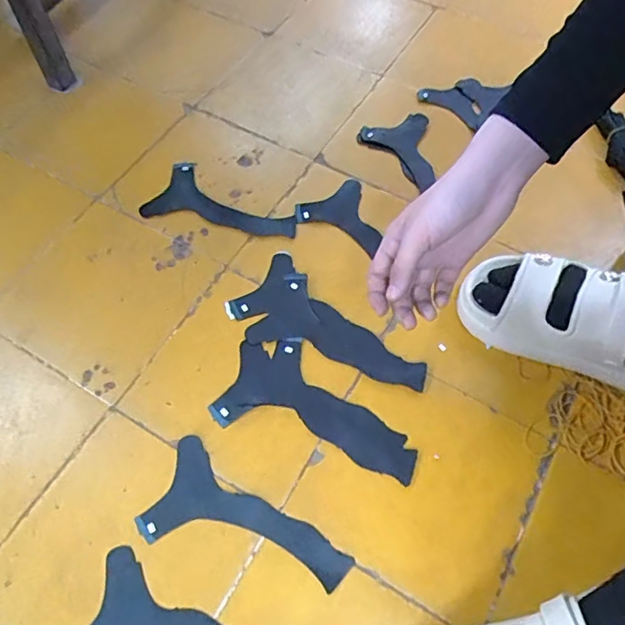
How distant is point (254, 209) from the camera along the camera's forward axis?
0.65 meters

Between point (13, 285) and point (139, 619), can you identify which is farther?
point (13, 285)

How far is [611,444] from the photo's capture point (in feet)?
1.70

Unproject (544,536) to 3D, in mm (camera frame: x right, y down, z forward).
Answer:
(212, 204, 480)

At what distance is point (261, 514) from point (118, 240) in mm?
351

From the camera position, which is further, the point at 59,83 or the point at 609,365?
the point at 59,83

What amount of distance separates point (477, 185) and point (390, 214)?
29.9 centimetres

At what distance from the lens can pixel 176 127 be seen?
2.314 ft

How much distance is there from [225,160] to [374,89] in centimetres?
25.2

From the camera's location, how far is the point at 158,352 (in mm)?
562

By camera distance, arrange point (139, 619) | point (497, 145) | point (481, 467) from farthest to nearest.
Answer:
point (481, 467)
point (139, 619)
point (497, 145)

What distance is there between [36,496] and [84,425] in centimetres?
7.5

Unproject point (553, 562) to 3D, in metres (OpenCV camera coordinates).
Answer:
(0.215, 0.223, 0.470)

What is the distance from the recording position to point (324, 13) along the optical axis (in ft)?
2.78

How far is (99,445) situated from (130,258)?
0.22 m

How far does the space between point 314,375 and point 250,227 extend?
0.21m

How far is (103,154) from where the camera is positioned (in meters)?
0.85

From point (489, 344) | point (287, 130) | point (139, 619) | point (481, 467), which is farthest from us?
point (287, 130)

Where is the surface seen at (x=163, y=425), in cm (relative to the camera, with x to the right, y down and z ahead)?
(-14.9, 11.3, 52.4)

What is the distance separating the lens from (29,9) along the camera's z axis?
69.6 centimetres

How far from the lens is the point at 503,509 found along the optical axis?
491 millimetres

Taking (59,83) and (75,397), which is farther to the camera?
(59,83)

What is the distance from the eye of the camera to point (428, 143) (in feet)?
2.32
